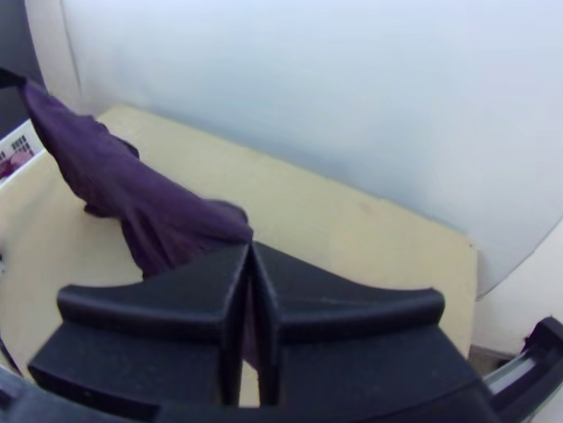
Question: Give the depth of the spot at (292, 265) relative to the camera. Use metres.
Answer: 0.073 metres

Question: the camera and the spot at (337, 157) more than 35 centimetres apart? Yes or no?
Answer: Yes

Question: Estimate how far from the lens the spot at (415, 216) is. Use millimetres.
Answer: 598 millimetres

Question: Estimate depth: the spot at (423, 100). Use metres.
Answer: 0.476 metres

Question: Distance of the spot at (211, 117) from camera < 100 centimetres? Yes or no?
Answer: Yes

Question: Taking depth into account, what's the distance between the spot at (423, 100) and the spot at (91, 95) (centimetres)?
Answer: 124.7 centimetres

